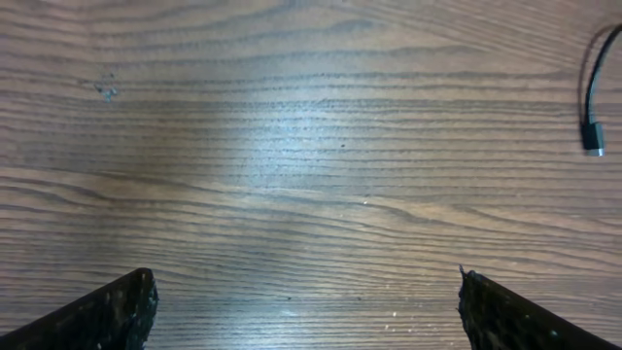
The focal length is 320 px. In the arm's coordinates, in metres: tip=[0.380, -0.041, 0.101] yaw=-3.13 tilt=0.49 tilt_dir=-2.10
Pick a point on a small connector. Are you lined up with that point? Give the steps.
Small connector: pixel (593, 136)
Going straight down, the gripper lands at: (264, 219)
Offset right in the image: about 0.275 m
Offset up in the image: about 0.061 m
Image right, in the arm's axes = (cos(yaw), sin(yaw)) = (cos(-3.13), sin(-3.13)) = (-1.000, -0.012)
Image up, in the arm's axes = (-sin(yaw), cos(yaw)) = (0.012, -1.000)
Move = offset right * image right + offset up * image up = 0.275 * (-1.000, -0.012) + 0.061 * (0.012, -1.000) = (-0.274, -0.064) m
Goal = tip + move = (0.380, -0.041) + (-0.274, -0.064) = (0.106, -0.105) m
Length of the move = sqrt((-0.274)^2 + (-0.064)^2) = 0.281 m
Lined up (within 0.02 m)? 0.281 >= 0.02, so no
